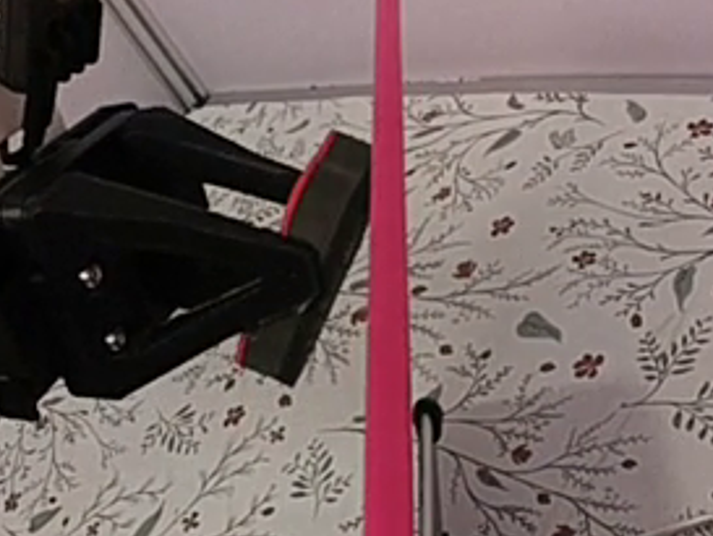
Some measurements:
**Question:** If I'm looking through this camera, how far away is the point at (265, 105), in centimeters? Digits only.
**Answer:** 88.7

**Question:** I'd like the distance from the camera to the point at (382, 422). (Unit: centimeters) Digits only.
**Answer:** 11.8

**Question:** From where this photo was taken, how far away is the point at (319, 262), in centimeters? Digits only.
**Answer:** 22.6

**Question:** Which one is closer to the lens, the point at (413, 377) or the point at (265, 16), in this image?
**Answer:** point at (413, 377)

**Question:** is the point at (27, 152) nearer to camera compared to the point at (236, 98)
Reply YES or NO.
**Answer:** YES.

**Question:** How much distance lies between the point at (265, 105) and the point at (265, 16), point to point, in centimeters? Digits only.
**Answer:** 9.3

